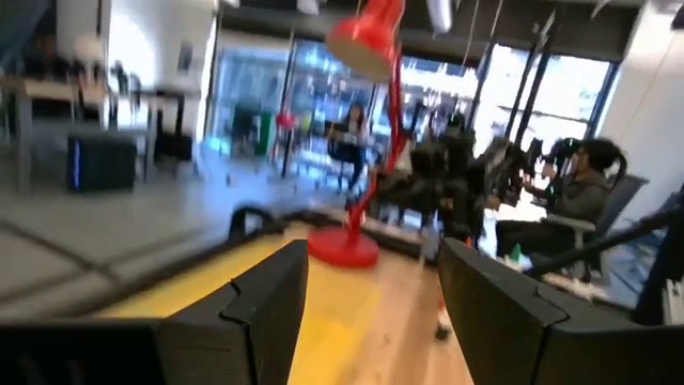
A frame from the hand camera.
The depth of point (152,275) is 0.45 meters.
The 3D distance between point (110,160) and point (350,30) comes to 3.32 meters.
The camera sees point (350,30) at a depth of 0.53 meters.
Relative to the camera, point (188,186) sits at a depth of 3.81 meters.
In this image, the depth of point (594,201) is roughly 2.09 meters.
